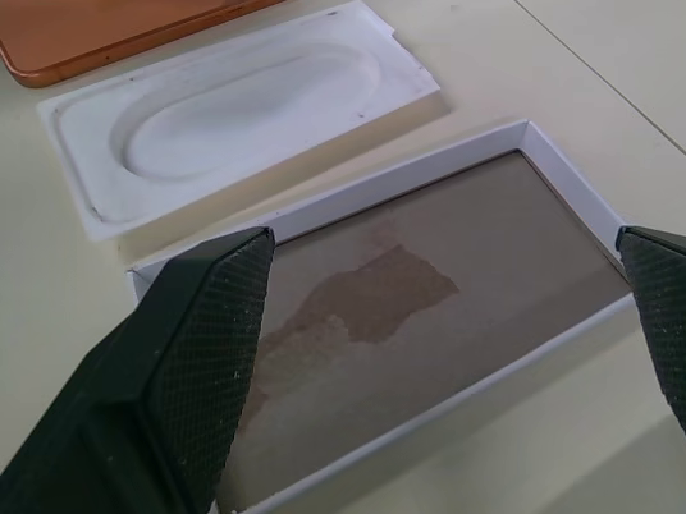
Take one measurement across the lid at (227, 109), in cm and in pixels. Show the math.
True span ≈ 18.0 cm
Edge pixels: (65, 174), (397, 43)
Apparent span = √((397 − 65)² + (174 − 43)²) = 357 px
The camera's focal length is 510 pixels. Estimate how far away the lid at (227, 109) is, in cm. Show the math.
Distance from the camera = focal length × true span / apparent span = 510 × 18.0 / 357 = 25.7 cm
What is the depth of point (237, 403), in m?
0.081
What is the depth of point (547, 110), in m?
0.271
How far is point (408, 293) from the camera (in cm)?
20.3
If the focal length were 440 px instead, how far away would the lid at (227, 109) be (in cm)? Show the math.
Distance from the camera = focal length × true span / apparent span = 440 × 18.0 / 357 = 22.2 cm
